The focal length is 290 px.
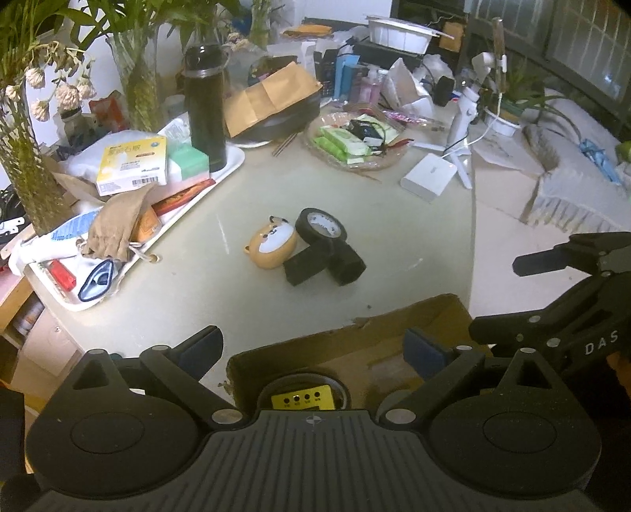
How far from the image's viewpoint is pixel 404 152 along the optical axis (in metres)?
0.586

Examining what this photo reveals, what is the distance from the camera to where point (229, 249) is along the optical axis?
403 millimetres

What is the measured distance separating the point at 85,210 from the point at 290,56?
24.24 inches

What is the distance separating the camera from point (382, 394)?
0.929 feet

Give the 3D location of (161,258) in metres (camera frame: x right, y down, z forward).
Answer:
(-0.216, -0.005, 0.381)

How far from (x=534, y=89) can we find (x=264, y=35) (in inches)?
62.16

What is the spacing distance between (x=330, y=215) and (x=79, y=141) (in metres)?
0.692

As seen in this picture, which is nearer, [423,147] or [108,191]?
[108,191]

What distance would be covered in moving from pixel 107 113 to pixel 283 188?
61.1cm

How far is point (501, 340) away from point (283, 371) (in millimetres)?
212

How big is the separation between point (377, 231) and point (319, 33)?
0.802 metres

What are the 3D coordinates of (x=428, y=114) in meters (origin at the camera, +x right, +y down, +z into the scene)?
(0.324, -0.415, 0.699)

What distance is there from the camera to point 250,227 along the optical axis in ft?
1.423

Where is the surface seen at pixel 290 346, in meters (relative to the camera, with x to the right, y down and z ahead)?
(-0.019, 0.073, 0.247)

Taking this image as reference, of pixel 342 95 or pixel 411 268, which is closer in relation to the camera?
pixel 411 268

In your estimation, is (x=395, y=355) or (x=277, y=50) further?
(x=277, y=50)

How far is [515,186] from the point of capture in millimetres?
1142

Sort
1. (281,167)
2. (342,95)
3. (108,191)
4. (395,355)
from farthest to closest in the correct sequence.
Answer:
(342,95), (281,167), (108,191), (395,355)

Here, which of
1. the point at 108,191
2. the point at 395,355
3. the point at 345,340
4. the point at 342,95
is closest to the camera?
the point at 345,340

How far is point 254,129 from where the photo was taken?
53.7 centimetres

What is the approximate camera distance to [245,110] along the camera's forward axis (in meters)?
0.505

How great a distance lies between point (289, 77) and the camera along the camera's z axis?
530mm

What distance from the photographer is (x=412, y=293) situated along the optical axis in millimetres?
380
